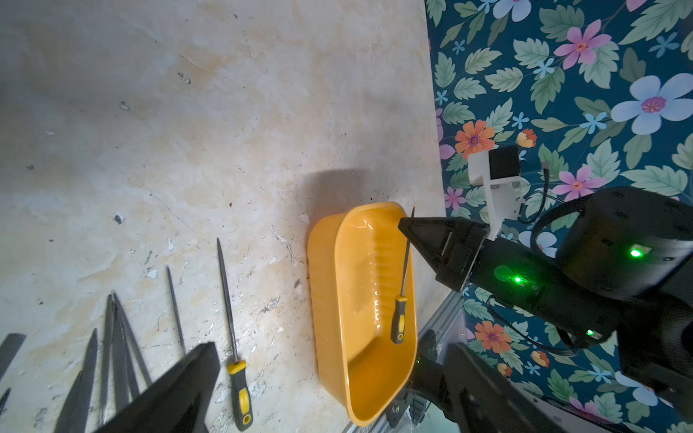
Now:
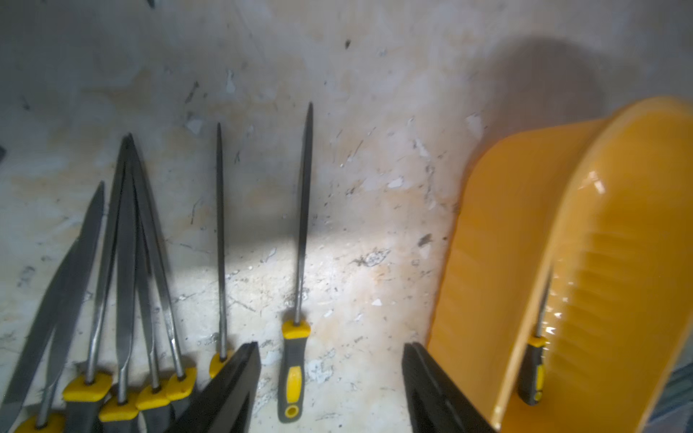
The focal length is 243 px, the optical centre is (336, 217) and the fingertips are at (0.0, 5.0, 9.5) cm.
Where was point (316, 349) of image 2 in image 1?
[251, 375]
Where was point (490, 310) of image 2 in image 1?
[330, 307]
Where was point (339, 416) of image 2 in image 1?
[277, 414]
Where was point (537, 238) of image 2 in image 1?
[334, 271]
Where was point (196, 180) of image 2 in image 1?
[157, 303]
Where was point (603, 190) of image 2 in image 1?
[372, 228]
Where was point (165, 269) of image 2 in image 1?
[144, 367]
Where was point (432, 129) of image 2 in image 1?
[284, 227]
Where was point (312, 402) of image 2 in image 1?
[257, 413]
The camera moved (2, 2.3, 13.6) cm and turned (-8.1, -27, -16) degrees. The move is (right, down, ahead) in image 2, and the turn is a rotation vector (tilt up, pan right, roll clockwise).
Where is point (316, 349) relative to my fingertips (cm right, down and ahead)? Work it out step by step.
In image 1: (251, 375)
Lens distortion: small, but non-square pixels can throw off triangulation
Depth ≈ 16.3 cm
Right of the camera ≈ -1.4 cm
Down from the camera ≈ 8.3 cm
Offset = (right, down, depth) − fingertips = (-1.4, 8.3, 16.3) − (0.0, 5.0, 9.5) = (-1.4, 3.3, 6.8) cm
Between the fingers? no
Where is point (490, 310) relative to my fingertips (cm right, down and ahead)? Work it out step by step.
In image 1: (330, 307)
Lens distortion: small
Without the rotation = (330, 307) rotated by (8.1, 27, 16) degrees = (426, 286)
Disparity in x = 426 − 490 = -64 px
Pixels from centre = 426 − 336 = 90 px
Depth = (focal length × move right − pixels from centre × move ahead) / disparity = (243 × 2 − 90 × 13.6) / (-64) = (486 − 1224) / (-64) = -738 / (-64) = 11.5 cm
Right of the camera ≈ 7.3 cm
Down from the camera ≈ 4.1 cm
Offset = (right, down, depth) − fingertips = (7.3, 4.1, 11.5) − (0.0, 5.0, 9.5) = (7.3, -0.9, 2.0) cm
Between the fingers? no
